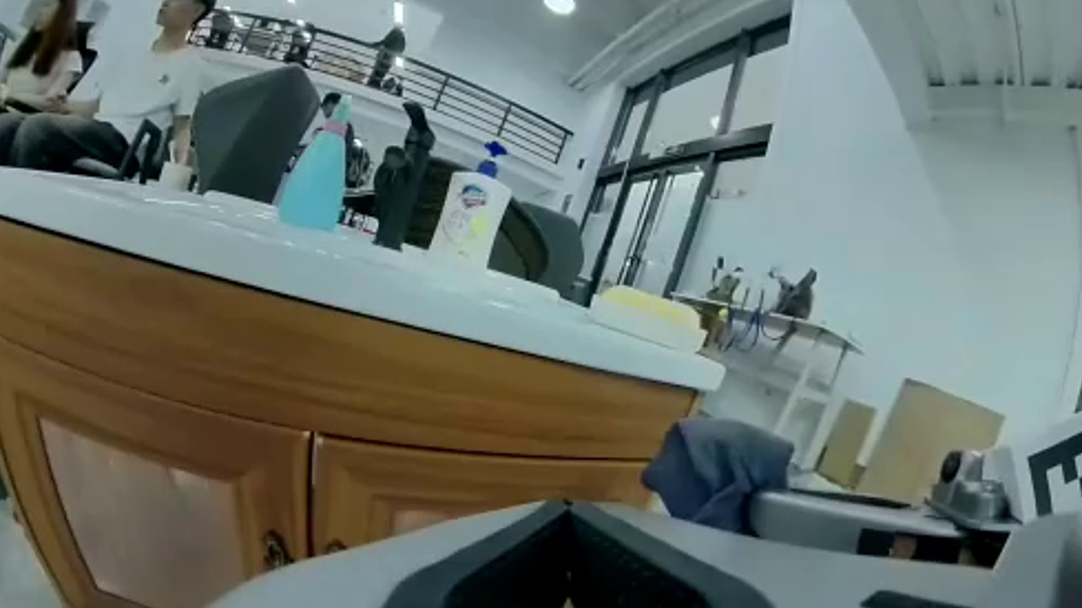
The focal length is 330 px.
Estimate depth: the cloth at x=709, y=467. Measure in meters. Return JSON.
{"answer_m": 0.168}
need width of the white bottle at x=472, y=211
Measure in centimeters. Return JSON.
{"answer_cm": 8.4}
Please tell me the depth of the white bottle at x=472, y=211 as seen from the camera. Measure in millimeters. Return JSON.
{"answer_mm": 455}
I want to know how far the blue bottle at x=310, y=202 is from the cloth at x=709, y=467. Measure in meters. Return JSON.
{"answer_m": 0.510}
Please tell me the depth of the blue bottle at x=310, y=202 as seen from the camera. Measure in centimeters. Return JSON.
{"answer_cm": 35.4}
